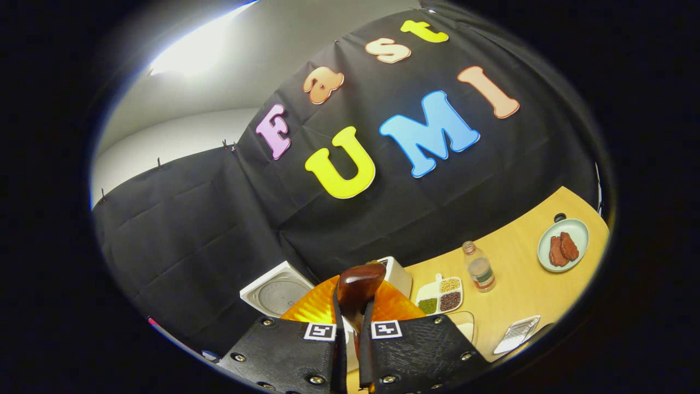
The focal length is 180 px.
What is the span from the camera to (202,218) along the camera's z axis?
0.828m

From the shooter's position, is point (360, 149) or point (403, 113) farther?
point (360, 149)

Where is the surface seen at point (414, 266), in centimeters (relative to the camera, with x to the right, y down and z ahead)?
(28.3, 33.6, 71.1)

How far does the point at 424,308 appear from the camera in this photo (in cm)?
43.3

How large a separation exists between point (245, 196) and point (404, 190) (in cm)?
95.8

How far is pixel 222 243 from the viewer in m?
0.884

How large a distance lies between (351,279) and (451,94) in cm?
77.7

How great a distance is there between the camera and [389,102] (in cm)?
61.8

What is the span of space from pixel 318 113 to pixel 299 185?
1.427 ft

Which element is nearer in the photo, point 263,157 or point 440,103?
point 440,103

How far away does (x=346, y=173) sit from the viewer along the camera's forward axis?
0.792 meters

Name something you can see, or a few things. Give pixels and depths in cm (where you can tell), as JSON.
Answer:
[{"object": "wooden table", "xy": [525, 289]}, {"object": "small bottle", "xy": [478, 269], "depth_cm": 30.6}, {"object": "cooker lid", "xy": [276, 293], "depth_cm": 43.7}, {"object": "spoon", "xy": [358, 282], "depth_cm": 9.1}]

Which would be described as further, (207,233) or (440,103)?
(207,233)

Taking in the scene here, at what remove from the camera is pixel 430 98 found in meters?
0.541

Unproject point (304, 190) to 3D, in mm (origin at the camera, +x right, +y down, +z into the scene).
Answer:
(-249, -59, 901)

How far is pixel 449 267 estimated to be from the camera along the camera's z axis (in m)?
0.545

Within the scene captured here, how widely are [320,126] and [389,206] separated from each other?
53.8 cm

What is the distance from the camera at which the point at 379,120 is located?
0.661 meters
